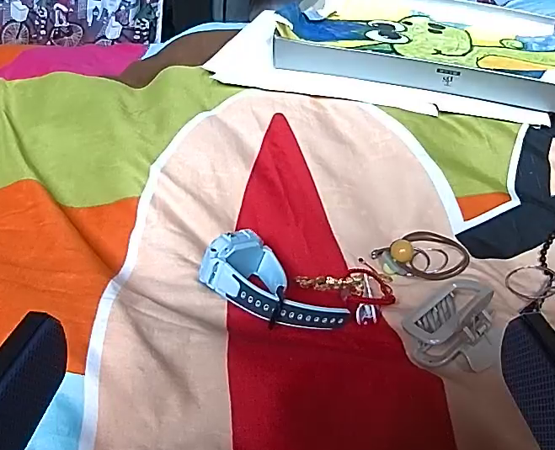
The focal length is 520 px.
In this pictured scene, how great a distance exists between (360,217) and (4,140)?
0.36m

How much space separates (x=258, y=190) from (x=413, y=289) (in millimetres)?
152

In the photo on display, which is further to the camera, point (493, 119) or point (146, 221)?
point (493, 119)

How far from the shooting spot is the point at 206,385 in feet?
0.91

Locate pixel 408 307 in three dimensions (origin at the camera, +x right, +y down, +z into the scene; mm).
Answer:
(95, 62, 368)

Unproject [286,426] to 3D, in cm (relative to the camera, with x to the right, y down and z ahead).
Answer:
(0.5, 10.7, 25.7)

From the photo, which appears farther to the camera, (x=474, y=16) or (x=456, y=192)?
(x=474, y=16)

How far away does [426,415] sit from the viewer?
25.9 cm

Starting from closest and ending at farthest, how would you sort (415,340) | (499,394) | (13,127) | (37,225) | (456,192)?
(499,394), (415,340), (37,225), (456,192), (13,127)

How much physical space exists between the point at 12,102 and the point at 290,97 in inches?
13.10

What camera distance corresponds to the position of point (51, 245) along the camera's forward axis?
1.171 feet

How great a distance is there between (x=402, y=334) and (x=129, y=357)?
0.588 ft

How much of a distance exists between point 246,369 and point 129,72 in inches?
19.36

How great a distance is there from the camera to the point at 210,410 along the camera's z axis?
266mm

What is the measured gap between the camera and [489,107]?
1.555 feet

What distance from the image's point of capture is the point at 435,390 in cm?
27.2

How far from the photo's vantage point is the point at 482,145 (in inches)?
17.78

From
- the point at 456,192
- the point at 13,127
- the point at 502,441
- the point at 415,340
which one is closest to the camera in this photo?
the point at 502,441

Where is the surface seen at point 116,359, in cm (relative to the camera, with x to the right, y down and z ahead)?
(-9.1, 7.8, 27.9)

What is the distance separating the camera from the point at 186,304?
1.171 feet

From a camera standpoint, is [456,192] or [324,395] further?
[456,192]

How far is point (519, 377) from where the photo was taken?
0.10m

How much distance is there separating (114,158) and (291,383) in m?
0.27
